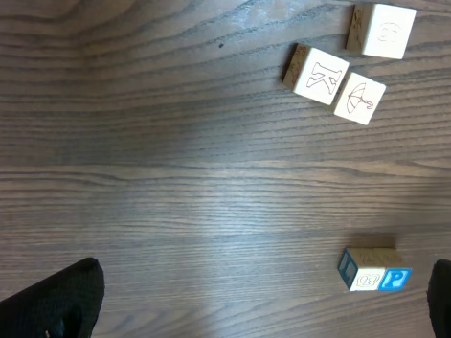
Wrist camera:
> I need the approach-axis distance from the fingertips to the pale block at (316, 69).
about 13.5 cm
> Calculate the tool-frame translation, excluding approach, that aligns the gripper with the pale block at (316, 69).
right by 3.5 cm and up by 4.1 cm
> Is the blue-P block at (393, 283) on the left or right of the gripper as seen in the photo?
right
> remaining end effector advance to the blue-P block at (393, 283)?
about 15.6 cm
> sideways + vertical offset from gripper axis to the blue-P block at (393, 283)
right by 13.2 cm and down by 17.0 cm
